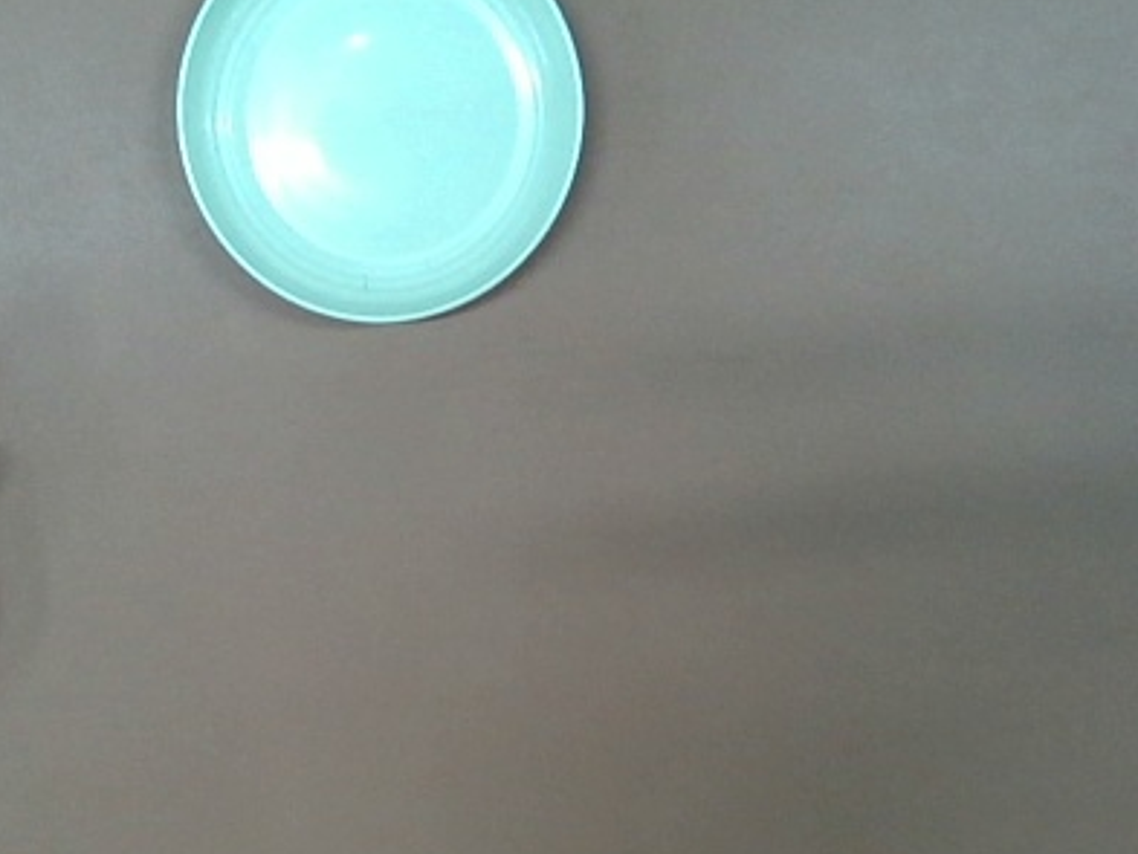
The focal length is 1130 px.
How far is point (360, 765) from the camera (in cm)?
64.7
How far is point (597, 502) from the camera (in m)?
0.612
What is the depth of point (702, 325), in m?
0.591
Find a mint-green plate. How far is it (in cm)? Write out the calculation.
Location: (377, 99)
Edge pixels: (190, 173), (572, 46)
Apparent span = √((572 − 190)² + (173 − 46)²) = 403 px
True span ≈ 19.7 cm
Distance = focal length × true span ÷ apparent span = 1130 × 19.7 ÷ 403 = 55.2 cm
